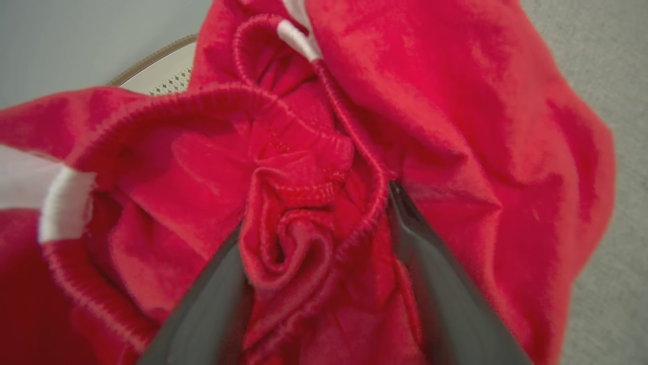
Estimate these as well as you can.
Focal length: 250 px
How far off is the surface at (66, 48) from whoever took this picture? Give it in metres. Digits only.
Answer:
0.325
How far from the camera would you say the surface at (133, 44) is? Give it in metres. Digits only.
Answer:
0.389
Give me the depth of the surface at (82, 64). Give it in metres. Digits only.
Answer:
0.353
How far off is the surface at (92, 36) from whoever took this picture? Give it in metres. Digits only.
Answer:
0.340
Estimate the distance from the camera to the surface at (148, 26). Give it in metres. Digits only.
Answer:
0.386
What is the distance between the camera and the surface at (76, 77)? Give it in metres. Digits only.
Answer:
0.358
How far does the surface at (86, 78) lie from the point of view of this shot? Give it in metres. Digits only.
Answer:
0.370
